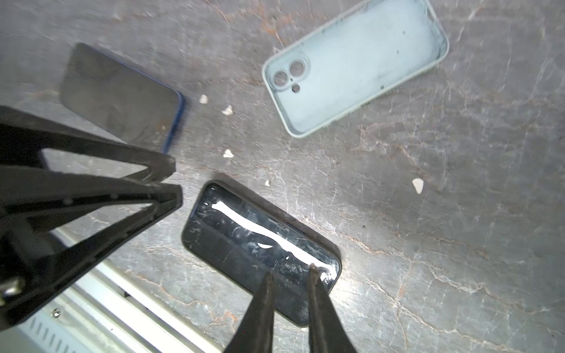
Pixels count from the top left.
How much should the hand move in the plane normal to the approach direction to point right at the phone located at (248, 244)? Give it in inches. left: 1.5in, then down: 2.4in
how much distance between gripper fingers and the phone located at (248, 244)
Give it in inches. 4.3in
